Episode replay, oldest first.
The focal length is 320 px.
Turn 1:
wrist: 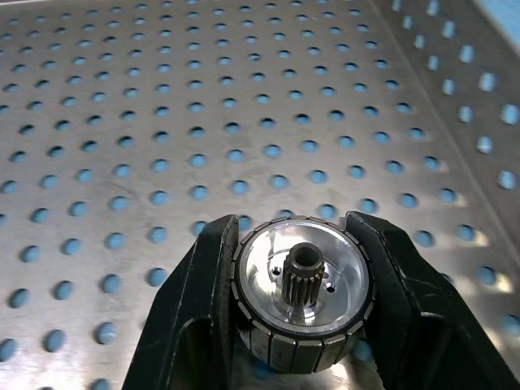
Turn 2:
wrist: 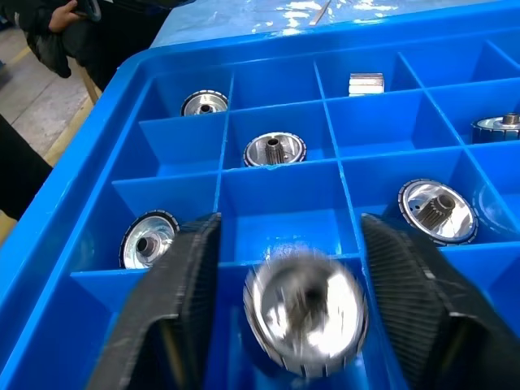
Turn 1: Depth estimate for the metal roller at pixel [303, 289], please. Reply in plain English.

I'd estimate 2.9 inches.

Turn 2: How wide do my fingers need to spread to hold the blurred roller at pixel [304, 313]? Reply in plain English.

I'd put it at 1.3 inches.

